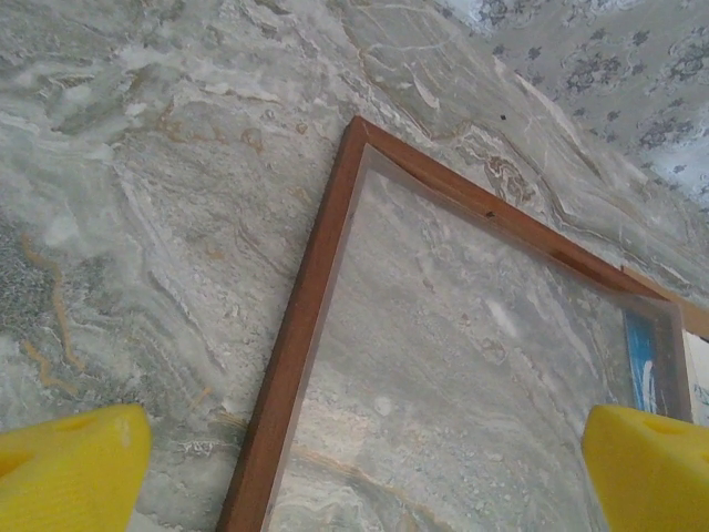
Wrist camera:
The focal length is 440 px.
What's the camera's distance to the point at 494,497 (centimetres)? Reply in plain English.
The point at 494,497 sits 25.3 centimetres from the camera.

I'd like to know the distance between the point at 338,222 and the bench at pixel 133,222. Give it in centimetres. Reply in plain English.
The real-world distance between the point at 338,222 and the bench at pixel 133,222 is approximately 10.5 centimetres.

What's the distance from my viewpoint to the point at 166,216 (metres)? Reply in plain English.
The point at 166,216 sits 0.213 metres from the camera.

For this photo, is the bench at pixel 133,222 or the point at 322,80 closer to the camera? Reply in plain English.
In this photo, of the bench at pixel 133,222 and the point at 322,80, the one closer to the camera is the bench at pixel 133,222.

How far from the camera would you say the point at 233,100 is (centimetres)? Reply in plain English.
The distance between the lens and the point at 233,100 is 25.2 centimetres.

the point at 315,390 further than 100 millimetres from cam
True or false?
true

